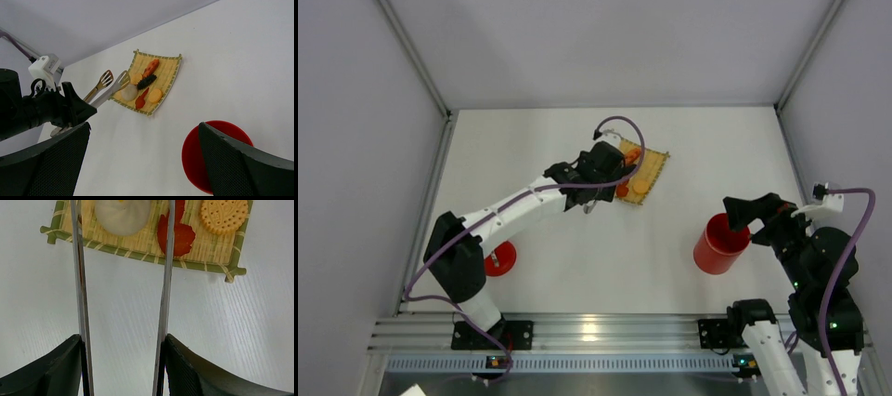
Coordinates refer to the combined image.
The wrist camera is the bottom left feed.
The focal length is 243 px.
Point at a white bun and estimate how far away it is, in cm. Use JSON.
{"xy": [123, 206], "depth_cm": 24.1}
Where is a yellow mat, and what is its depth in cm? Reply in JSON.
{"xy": [210, 253], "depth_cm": 26.3}
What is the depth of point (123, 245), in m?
0.28
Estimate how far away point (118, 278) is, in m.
0.29
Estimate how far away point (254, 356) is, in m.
0.28
